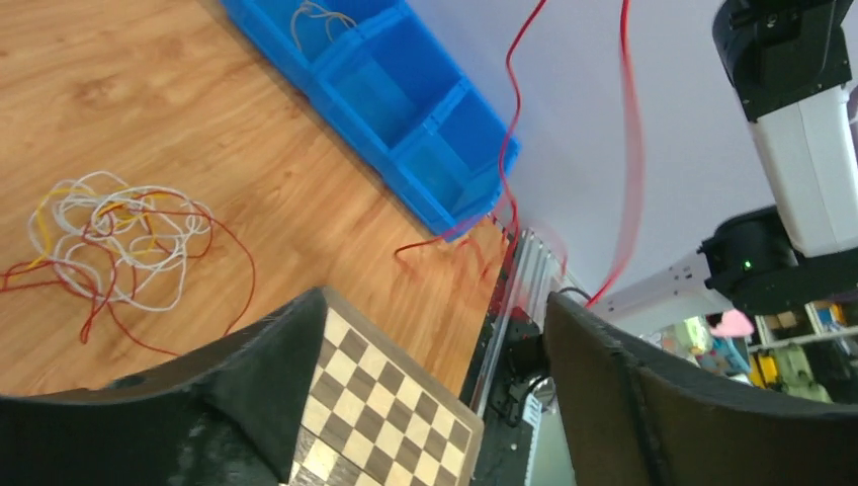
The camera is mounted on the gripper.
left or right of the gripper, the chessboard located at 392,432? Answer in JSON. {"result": "left"}
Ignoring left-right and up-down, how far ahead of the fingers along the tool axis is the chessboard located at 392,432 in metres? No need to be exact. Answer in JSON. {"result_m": 0.06}
